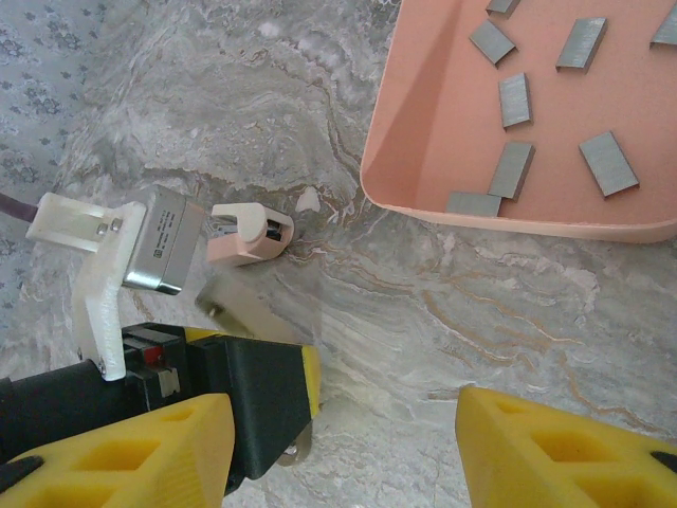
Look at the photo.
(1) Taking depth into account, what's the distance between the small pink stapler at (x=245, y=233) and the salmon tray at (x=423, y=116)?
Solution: 5.0 inches
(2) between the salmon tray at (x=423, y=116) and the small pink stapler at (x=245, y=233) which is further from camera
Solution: the small pink stapler
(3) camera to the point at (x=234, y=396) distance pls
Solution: 6.5 inches
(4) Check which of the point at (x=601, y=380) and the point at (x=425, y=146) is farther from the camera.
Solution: the point at (x=425, y=146)
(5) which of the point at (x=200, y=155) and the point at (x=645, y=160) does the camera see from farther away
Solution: the point at (x=200, y=155)
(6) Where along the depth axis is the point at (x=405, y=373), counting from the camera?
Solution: 8.0 inches
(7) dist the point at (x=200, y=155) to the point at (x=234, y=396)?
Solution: 10.4 inches
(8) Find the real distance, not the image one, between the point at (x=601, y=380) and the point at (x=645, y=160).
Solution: 3.4 inches
